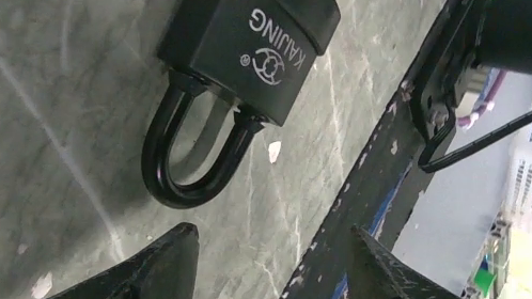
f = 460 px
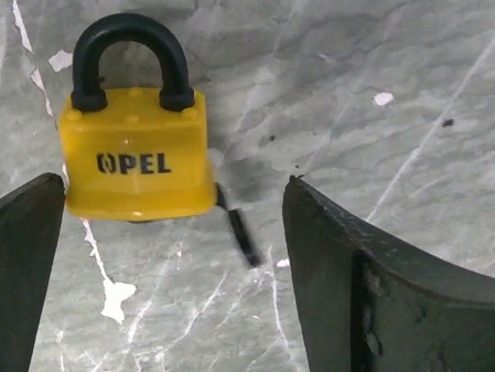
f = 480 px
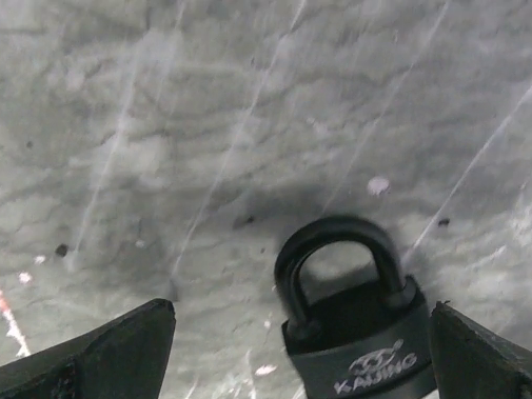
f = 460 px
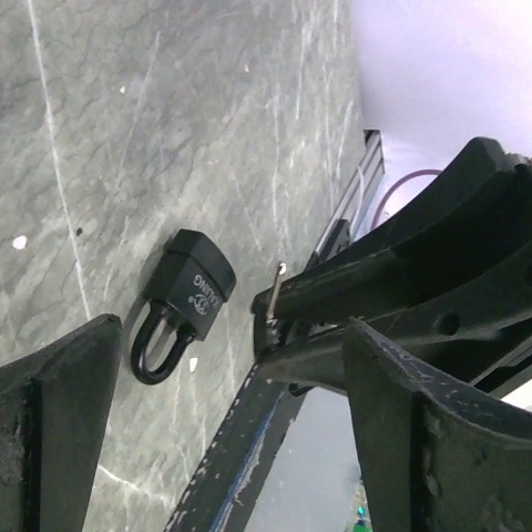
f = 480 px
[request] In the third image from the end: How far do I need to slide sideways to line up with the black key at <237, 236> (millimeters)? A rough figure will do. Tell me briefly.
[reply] Just about 26 mm right.
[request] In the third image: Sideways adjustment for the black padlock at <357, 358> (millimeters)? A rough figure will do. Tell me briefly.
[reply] Roughly 20 mm right for the black padlock at <357, 358>.
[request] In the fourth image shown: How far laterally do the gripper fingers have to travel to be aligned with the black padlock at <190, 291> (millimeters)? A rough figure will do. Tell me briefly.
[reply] Looks like 30 mm left.
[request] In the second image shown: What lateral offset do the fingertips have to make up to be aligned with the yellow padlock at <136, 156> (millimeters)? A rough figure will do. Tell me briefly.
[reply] 11 mm left, roughly.
